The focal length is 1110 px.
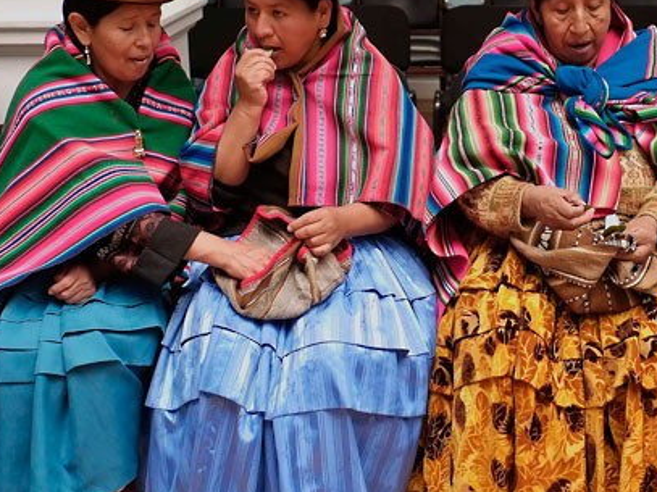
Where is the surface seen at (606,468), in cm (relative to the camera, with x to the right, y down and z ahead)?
(59, 47, 232)

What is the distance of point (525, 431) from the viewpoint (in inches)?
90.3

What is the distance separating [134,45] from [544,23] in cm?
93

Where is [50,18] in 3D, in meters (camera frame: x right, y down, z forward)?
(-0.91, -0.76, 3.81)

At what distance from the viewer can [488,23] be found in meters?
4.96

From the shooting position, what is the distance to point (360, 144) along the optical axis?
2.52m

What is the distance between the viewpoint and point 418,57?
5.92m

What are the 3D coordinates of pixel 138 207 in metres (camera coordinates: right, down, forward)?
(-0.40, -0.08, 2.45)

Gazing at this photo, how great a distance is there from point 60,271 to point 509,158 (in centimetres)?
101

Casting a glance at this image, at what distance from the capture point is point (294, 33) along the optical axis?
2.44m

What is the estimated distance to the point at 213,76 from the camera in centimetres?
259

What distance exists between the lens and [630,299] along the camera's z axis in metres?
2.32

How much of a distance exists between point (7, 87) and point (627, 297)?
98.4 inches

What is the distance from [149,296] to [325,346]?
18.5 inches

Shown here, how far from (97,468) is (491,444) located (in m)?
0.82

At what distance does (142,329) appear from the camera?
2.46 metres

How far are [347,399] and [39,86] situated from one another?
0.96 meters

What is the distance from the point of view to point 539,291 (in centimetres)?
237
